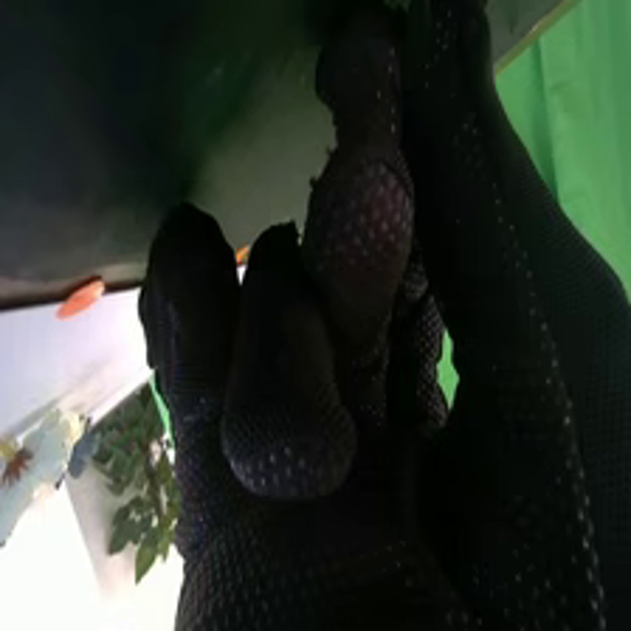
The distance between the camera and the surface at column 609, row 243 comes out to 105.7 centimeters.
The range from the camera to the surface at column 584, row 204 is 106.5 centimeters.
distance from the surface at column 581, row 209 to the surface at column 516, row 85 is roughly 32.1 centimeters
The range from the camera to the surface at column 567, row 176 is 107.1 centimeters.
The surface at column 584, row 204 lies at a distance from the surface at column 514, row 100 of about 30.4 centimeters.
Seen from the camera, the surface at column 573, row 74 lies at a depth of 107.3 centimeters.
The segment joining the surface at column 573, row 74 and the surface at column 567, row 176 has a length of 19.5 centimeters.
